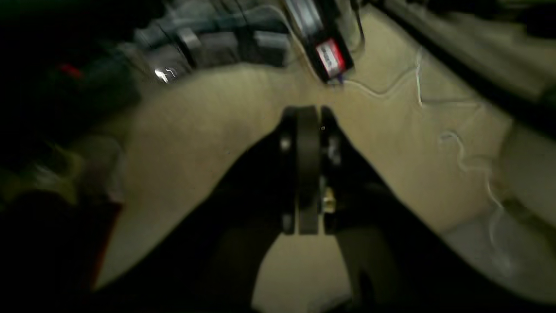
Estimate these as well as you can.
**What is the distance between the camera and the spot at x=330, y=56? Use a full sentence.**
The spot at x=330, y=56 is at a depth of 30.4 in.

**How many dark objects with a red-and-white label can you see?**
Just one.

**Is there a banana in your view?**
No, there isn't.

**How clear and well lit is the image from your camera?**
It is dim and blurry, with large areas lost in dark shadow.

